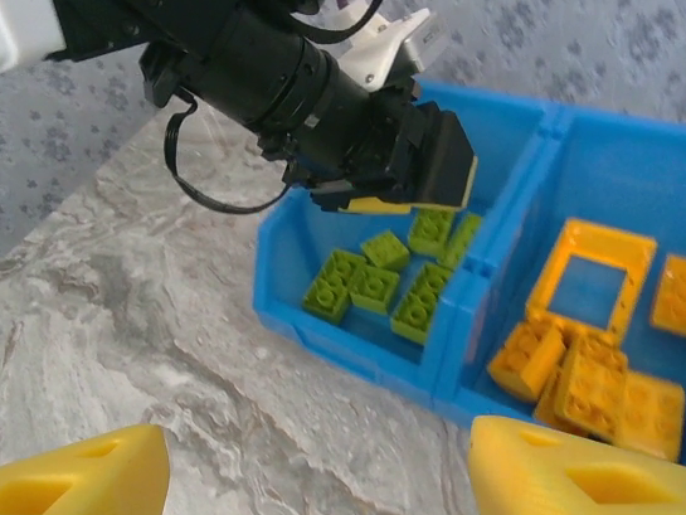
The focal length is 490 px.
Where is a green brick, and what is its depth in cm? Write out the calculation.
Pixel: (387, 251)
Edges: (373, 238), (402, 267)
Size in pixels = √((402 − 373)² + (267 − 238)²) = 41 px
Real size ≈ 3.7 cm
Depth = focal length × real size ÷ size in pixels = 490 × 3.7 ÷ 41 = 44.2 cm
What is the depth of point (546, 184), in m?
0.35
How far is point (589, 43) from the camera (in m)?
0.46
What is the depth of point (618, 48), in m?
0.45
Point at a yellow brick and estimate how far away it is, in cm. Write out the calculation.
Pixel: (531, 351)
Edges: (507, 392), (546, 324)
Size in pixels = √((546 − 507)² + (392 − 324)²) = 78 px
Real size ≈ 5.6 cm
Depth = focal length × real size ÷ size in pixels = 490 × 5.6 ÷ 78 = 35.2 cm
